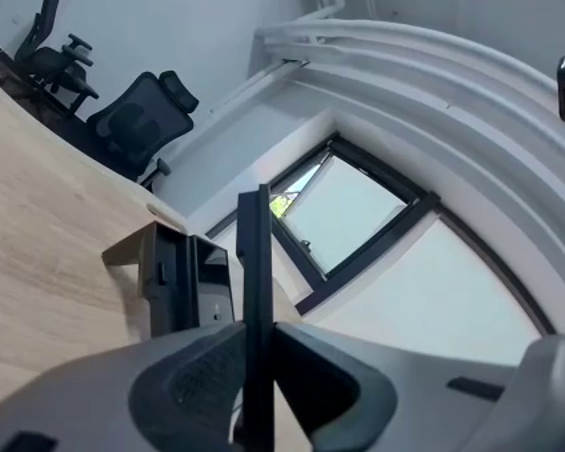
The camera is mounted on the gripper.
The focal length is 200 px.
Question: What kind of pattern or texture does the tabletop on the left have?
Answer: Light wood grain

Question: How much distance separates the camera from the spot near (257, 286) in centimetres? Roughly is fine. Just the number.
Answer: 11

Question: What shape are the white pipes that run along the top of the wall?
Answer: Long, rounded and curving

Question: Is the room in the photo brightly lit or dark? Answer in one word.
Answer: Bright

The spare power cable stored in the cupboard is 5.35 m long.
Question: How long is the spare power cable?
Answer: The spare power cable is 5.35 m long.

